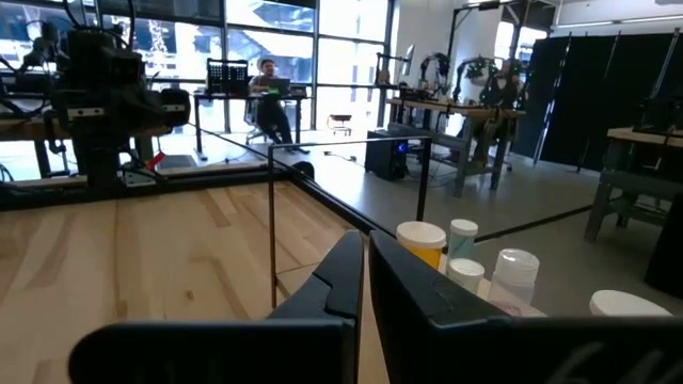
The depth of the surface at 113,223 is 21.7 in.
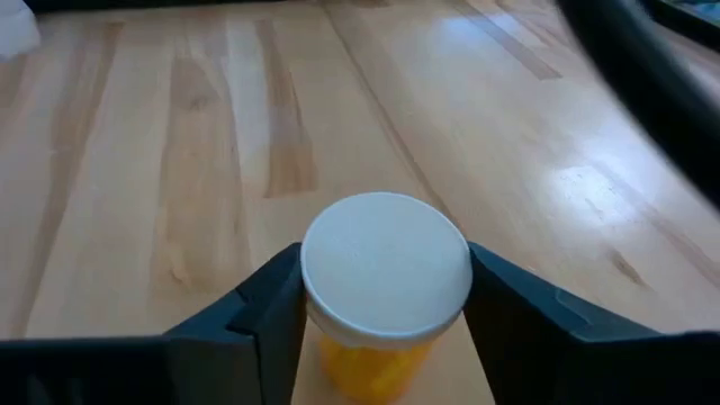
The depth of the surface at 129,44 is 12.2 in.
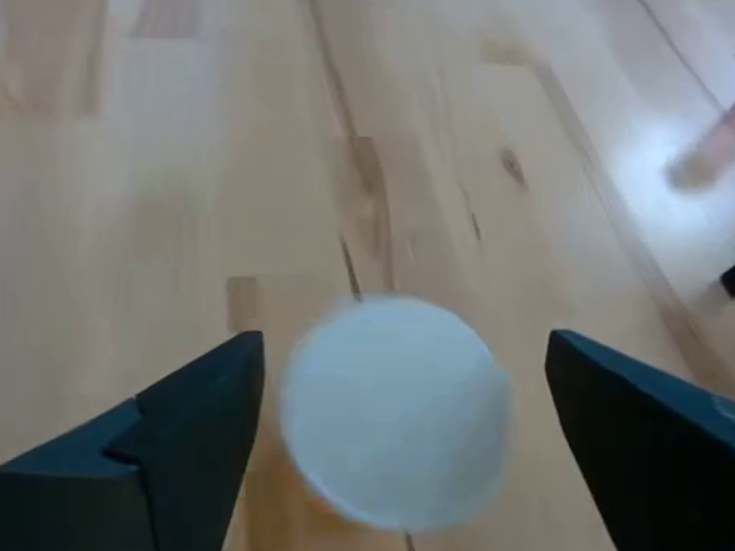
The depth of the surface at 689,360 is 7.7 in.
